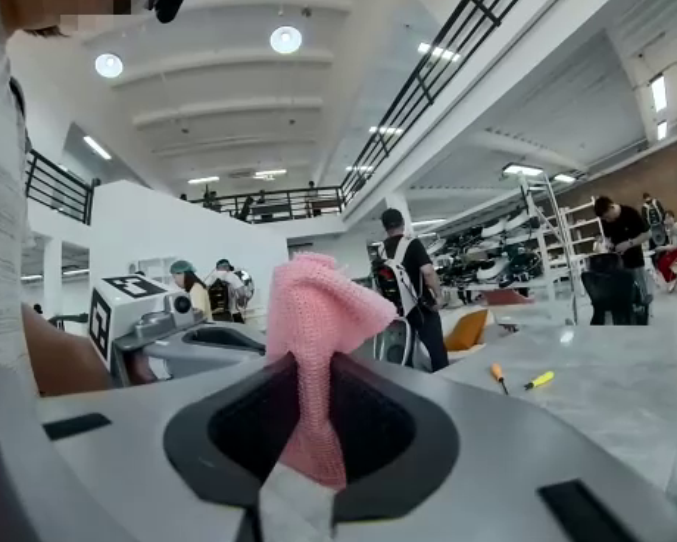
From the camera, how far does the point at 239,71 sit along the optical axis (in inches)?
146.58

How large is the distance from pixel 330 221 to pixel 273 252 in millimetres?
2157

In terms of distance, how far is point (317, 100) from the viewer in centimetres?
530.0

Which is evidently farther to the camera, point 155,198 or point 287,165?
point 287,165

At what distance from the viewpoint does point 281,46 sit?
8.052ft

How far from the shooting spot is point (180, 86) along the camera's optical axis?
348.9cm

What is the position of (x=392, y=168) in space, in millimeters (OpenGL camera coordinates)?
(888, 1619, -3303)

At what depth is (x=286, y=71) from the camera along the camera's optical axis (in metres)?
4.12

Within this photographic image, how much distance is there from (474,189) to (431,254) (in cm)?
290.0

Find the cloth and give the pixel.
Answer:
(318, 314)

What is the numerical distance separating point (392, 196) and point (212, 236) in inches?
127.44

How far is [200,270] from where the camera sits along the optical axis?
3417 millimetres

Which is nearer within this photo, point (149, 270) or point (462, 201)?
point (149, 270)

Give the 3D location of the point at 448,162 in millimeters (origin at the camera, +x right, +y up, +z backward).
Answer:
(1882, 1765, -3303)

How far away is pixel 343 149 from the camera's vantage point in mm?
7152

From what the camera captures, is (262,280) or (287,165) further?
(287,165)

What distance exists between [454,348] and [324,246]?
4.52 m

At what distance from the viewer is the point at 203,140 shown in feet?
17.70
